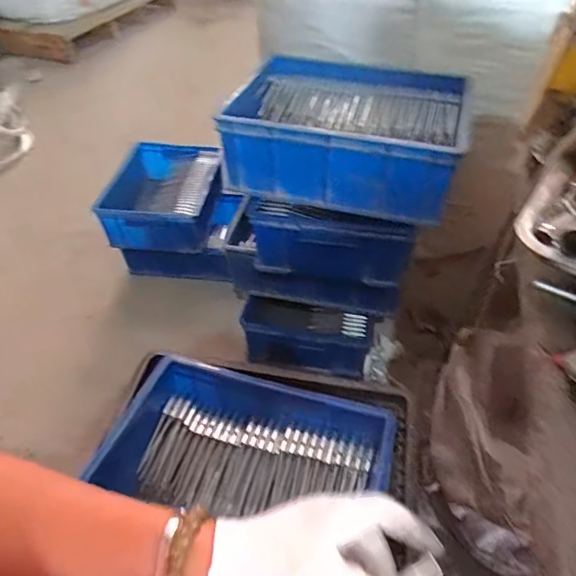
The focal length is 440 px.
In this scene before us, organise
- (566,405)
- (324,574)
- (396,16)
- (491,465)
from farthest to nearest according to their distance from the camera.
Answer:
1. (396,16)
2. (491,465)
3. (566,405)
4. (324,574)

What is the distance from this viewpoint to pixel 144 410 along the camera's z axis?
62.5cm

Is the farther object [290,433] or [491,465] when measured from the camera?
[491,465]

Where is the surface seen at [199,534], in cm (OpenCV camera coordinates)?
(-5.9, 16.6, 29.5)

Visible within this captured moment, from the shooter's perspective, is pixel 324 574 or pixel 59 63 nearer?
pixel 324 574

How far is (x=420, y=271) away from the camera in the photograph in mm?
1281

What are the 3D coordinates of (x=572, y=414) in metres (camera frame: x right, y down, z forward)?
(0.224, 0.099, 0.345)

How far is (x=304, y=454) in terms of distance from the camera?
588 mm

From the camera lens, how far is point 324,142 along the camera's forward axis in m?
0.677

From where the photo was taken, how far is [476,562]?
2.511 ft

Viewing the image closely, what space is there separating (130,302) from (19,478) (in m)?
0.977

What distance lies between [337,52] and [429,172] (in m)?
0.552

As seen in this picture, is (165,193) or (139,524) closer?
(139,524)

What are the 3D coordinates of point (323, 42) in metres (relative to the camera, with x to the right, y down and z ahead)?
(0.086, -0.590, 1.056)

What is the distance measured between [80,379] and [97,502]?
1096mm

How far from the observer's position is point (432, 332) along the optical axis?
1.085m

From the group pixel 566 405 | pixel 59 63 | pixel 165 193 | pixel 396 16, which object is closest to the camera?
pixel 566 405

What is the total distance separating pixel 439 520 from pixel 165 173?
1.126 m

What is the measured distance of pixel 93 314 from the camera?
1269 mm

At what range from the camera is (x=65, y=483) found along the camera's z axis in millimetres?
323

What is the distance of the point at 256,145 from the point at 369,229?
0.772 ft

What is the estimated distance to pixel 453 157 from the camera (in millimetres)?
631

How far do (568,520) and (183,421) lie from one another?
47.8cm
